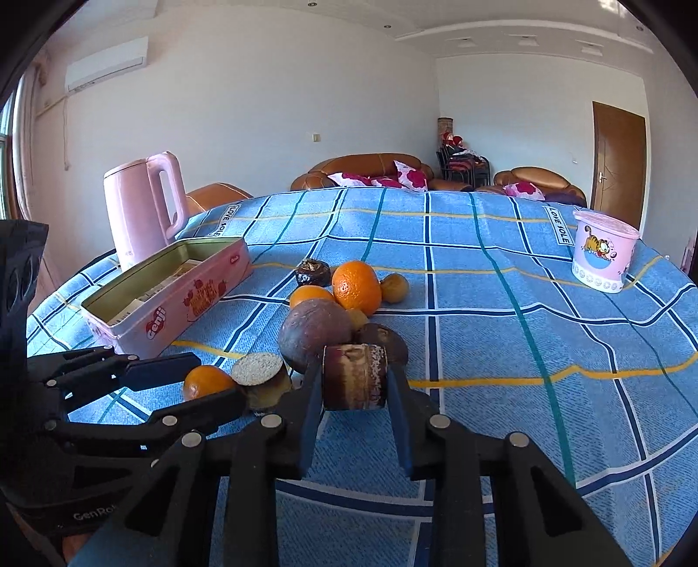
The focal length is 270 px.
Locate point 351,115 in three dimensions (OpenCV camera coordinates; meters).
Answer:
(-0.004, -2.204, 2.644)

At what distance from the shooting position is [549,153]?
261.8 centimetres

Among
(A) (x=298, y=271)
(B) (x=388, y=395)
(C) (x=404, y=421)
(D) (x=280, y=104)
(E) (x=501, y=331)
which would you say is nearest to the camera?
(C) (x=404, y=421)

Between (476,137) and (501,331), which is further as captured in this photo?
(476,137)

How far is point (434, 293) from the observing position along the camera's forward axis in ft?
0.807

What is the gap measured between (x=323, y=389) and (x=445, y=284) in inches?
7.37

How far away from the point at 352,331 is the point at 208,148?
2.500 metres

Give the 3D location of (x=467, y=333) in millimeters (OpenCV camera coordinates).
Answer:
(88, 25, 191)

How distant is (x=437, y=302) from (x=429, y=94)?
4684mm

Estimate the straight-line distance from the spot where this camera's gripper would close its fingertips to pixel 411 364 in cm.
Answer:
5.9

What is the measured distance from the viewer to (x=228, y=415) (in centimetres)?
11.9

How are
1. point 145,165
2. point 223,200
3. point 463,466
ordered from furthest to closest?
point 223,200
point 145,165
point 463,466

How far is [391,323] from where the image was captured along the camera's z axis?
21.4cm

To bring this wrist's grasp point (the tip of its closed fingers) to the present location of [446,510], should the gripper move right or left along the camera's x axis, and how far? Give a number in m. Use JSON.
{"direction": "right", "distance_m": 0.020}

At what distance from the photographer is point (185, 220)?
1.382ft

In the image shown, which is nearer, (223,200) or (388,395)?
(388,395)

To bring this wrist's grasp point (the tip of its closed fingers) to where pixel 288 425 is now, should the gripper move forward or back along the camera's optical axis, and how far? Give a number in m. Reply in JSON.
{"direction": "back", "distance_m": 0.050}

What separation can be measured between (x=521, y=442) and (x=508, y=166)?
440.2 centimetres

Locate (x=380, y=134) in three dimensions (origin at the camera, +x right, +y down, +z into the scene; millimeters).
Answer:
(372, -2172, 3008)

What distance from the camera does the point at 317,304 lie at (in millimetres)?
158

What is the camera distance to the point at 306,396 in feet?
0.311

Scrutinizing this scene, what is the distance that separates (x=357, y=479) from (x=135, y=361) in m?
0.141

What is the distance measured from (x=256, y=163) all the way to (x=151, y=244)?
2231mm

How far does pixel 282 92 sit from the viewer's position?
2.032 m

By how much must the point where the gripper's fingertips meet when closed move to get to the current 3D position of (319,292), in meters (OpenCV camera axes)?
(-0.027, -0.042, 0.079)

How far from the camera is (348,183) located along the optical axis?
228.1cm
